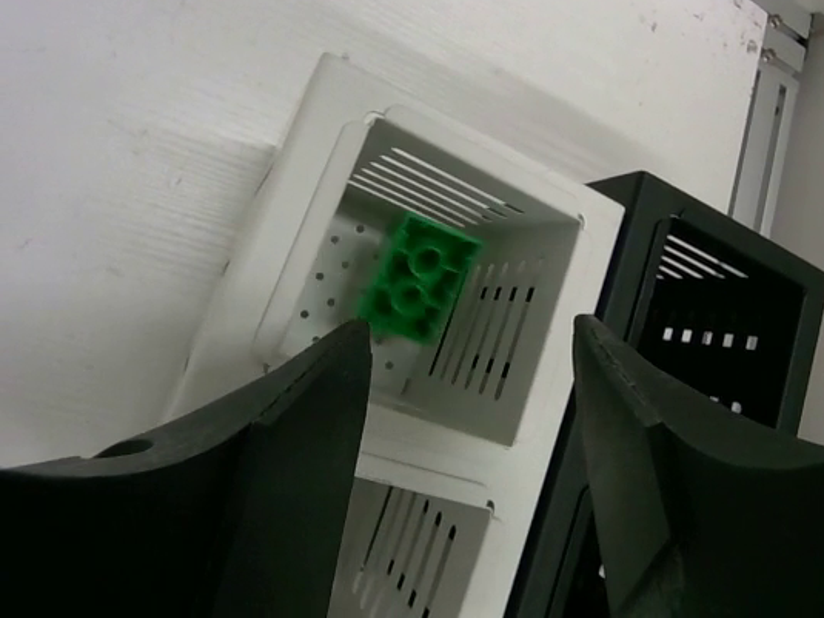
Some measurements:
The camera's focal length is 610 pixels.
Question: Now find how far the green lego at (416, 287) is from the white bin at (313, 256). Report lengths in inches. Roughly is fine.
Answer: around 3 in

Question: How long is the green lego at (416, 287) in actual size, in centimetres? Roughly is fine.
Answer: around 4 cm

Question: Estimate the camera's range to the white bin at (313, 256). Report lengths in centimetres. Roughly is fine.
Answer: around 16 cm

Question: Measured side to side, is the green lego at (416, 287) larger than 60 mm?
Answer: no

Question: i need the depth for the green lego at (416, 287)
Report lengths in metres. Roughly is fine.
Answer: around 0.23 m

